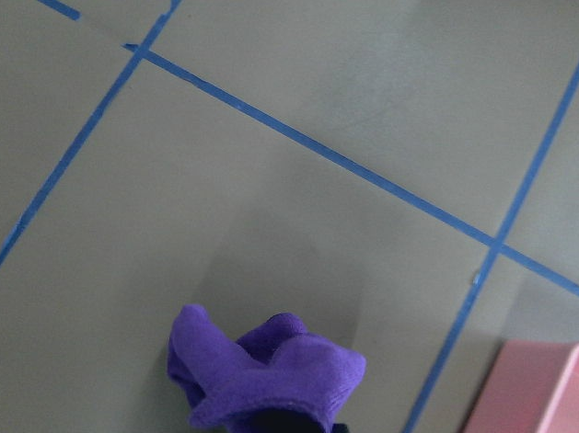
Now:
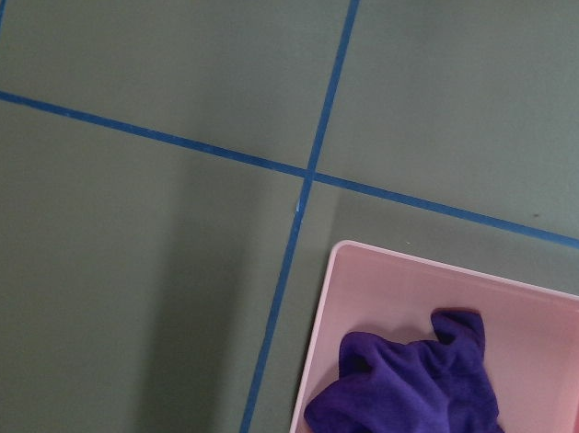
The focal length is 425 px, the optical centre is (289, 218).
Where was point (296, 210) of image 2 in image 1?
[474, 281]
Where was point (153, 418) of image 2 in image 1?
out of view
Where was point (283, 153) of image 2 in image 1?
[471, 213]
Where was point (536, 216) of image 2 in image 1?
out of view
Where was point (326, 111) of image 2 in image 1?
[527, 180]
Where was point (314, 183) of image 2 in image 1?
[499, 256]
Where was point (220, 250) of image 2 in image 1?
[377, 305]
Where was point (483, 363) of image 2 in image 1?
out of view
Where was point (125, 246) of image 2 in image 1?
[268, 272]
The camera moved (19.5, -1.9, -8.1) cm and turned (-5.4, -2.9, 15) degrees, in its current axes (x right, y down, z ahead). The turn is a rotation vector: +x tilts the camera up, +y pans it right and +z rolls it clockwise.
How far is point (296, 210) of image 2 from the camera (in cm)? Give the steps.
Same point in image 1: (474, 281)
Lens distortion: small
With the camera's turn undone = (474, 281) rotated by (5.4, 2.9, -15) degrees = (504, 188)
Parallax in x = 504 - 296 = 208 px
Pixels from centre = 504 - 289 = 215 px
Depth = (focal length × move right - pixels from centre × move ahead) / parallax = (425 × 19.5 - 215 × (-8.1)) / 208 = (8287.5 - (-1741.5)) / 208 = 10029 / 208 = 48.2 cm
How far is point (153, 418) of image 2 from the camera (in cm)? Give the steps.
Same point in image 1: out of view, so can't triangulate
Estimated depth ≈ 47.4 cm
